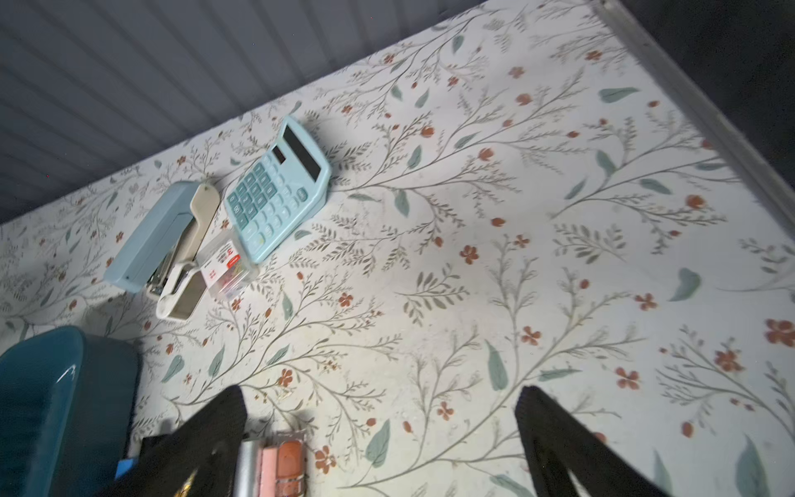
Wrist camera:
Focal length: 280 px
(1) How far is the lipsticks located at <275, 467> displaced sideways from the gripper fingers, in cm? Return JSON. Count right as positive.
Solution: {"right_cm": -9.3}
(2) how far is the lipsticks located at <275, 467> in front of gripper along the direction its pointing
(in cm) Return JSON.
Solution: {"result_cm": 6.8}
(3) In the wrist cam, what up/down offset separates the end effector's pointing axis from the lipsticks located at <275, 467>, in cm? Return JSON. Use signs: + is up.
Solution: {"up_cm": -17.4}
